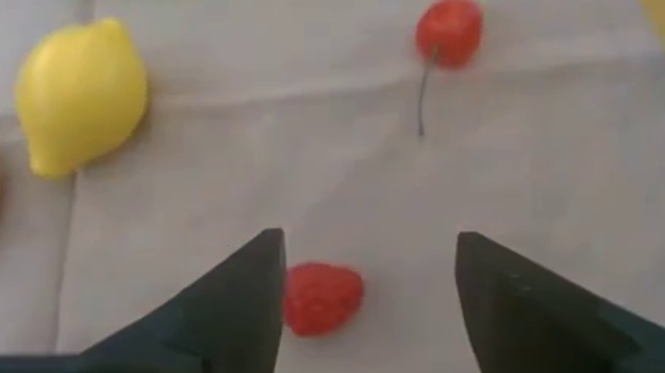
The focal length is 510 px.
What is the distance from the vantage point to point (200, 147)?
0.198m

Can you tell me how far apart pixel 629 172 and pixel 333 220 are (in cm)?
10.5

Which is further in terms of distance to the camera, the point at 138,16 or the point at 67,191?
the point at 138,16

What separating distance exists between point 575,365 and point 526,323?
0.47 inches

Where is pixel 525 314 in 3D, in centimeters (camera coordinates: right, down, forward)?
(2.9, 1.9, 7.6)

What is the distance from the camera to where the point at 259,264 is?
0.087m

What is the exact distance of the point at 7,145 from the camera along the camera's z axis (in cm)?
20.8

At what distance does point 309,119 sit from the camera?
0.648 ft

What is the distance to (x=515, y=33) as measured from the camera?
20.1 cm

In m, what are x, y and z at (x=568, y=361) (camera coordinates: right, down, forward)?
(0.030, 0.022, 0.065)

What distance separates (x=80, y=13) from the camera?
0.228 m

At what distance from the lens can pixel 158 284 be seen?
181 mm

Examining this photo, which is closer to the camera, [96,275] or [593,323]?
[593,323]

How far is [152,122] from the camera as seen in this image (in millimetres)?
204

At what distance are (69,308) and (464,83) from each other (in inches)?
6.62

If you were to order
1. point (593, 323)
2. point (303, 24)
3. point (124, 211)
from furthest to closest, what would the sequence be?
point (303, 24) > point (124, 211) > point (593, 323)

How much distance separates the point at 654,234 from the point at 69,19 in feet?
0.827

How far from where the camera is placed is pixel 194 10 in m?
0.222

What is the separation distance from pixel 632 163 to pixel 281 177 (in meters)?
0.125

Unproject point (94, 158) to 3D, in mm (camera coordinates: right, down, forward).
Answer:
(-90, -11, 191)

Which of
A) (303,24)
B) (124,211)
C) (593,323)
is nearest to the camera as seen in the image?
(593,323)

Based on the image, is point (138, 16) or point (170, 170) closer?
point (170, 170)

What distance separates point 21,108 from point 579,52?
206 millimetres
